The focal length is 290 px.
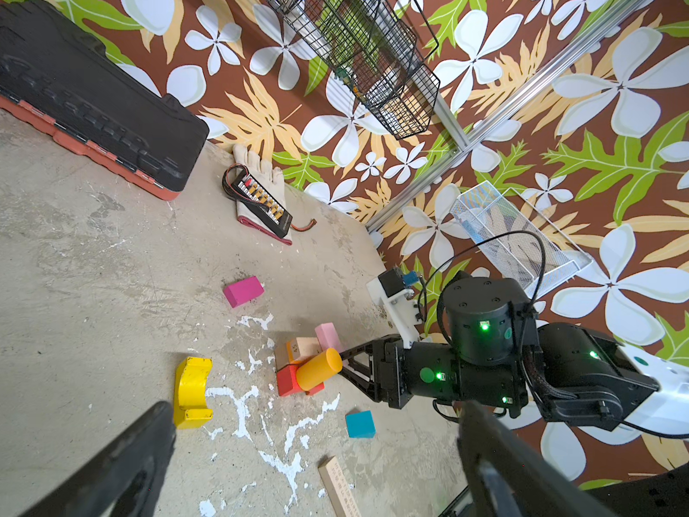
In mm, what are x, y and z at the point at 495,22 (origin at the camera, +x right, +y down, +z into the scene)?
(333, -496, 678)

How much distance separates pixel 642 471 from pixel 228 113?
41.02 inches

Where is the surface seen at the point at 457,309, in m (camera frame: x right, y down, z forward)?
(0.101, 0.044, 0.275)

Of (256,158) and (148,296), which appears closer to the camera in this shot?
(148,296)

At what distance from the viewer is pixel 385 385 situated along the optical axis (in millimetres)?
328

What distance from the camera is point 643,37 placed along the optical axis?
0.743m

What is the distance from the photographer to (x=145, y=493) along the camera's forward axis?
0.244 feet

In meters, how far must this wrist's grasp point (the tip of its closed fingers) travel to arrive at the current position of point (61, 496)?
0.062

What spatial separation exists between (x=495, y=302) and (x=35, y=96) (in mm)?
527

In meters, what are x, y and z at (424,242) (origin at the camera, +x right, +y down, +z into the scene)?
(0.256, -0.050, 0.981)

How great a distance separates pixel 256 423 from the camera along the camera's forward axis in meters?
0.339

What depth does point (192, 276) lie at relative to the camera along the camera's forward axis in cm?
37.7

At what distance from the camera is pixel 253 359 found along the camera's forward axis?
1.259 ft

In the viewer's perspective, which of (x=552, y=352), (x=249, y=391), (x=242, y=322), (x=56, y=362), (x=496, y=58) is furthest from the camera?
(x=496, y=58)

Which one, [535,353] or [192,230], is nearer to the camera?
[535,353]

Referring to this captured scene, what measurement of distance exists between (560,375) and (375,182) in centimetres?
74.4

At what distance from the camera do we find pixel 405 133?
0.675 m

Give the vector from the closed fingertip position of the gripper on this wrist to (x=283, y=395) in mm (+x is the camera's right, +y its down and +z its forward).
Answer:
(-74, 122, 290)

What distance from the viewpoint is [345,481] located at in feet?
1.243

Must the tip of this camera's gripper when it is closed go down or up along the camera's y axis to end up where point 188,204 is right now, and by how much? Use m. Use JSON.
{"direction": "up", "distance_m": 0.132}

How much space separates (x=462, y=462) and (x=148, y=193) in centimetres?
46.4

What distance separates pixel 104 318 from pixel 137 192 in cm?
18.8

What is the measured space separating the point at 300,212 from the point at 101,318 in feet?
1.648

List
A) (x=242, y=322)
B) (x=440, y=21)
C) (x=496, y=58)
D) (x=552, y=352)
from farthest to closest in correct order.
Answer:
(x=496, y=58)
(x=440, y=21)
(x=242, y=322)
(x=552, y=352)

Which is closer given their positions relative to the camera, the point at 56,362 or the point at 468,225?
the point at 56,362

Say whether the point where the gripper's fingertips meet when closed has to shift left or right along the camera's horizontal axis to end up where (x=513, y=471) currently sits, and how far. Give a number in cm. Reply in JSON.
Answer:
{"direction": "right", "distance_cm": 5.1}

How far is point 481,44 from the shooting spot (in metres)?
0.708
